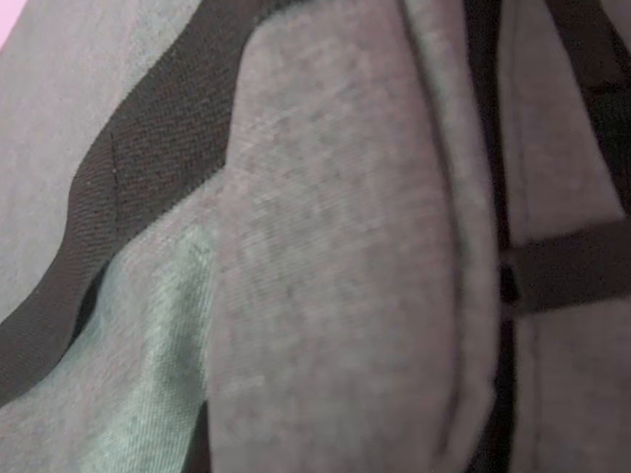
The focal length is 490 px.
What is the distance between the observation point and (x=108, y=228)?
0.135m

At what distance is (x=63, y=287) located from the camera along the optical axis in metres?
0.152

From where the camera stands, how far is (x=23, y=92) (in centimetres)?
21.3

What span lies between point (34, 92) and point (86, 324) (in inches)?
4.85

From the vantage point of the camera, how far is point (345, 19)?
0.240 ft

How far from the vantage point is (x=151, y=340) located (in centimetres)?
11.7

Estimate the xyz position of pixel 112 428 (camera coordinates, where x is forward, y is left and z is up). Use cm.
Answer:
(12.2, 5.1, -4.3)

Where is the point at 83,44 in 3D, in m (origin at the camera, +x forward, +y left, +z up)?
(0.174, 0.092, 0.071)

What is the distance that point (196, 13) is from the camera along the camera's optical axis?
0.113m

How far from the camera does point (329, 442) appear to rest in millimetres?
69

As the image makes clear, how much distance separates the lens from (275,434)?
7.0cm

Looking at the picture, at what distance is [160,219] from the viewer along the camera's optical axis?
0.386 feet

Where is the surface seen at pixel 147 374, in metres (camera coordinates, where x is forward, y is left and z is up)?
(0.117, 0.041, -0.030)
